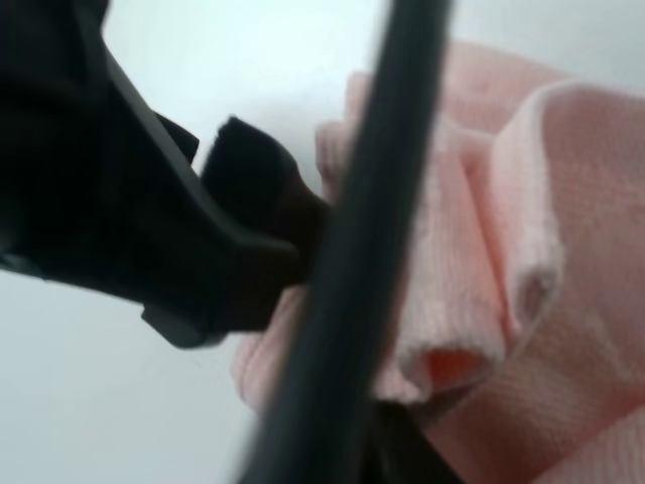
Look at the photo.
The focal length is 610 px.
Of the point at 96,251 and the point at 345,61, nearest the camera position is the point at 96,251.
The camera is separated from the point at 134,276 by thirteen centimetres.
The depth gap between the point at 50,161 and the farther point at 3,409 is twenty-one centimetres.
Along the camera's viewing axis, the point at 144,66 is twenty-seven centimetres out.
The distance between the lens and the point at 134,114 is thirteen centimetres.
